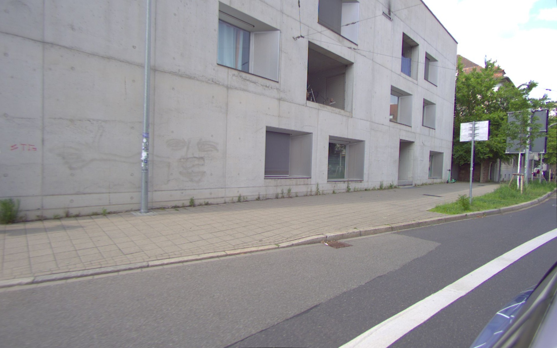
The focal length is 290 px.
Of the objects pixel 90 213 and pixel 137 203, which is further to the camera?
pixel 137 203

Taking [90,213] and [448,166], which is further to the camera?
[448,166]

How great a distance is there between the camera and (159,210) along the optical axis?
779 cm

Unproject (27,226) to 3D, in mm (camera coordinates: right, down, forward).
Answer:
(-5002, 1090, 5823)

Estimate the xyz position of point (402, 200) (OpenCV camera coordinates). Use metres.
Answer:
(5.32, 1.19, 12.02)

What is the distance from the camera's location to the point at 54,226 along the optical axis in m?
5.84

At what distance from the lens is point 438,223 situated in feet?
27.2

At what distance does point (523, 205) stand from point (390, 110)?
7929 millimetres

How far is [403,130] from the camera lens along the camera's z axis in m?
18.8

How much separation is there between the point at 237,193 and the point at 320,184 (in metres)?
4.59

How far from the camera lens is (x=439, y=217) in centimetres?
869

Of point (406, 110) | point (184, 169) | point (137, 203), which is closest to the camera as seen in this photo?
point (137, 203)

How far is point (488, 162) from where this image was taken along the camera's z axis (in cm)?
2799

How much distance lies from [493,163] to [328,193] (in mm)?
28374

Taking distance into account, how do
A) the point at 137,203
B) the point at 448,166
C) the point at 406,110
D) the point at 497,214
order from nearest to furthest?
the point at 137,203 < the point at 497,214 < the point at 406,110 < the point at 448,166

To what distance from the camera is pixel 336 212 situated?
8.64 m

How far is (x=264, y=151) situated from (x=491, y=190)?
1595 cm

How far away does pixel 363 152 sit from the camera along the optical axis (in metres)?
15.7

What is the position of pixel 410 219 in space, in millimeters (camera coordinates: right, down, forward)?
(3912, 1353, 8278)

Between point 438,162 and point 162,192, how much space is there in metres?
23.5

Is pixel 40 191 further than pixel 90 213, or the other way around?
pixel 90 213

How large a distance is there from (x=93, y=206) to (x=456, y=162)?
1226 inches

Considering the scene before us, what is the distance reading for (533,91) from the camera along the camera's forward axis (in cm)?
2790
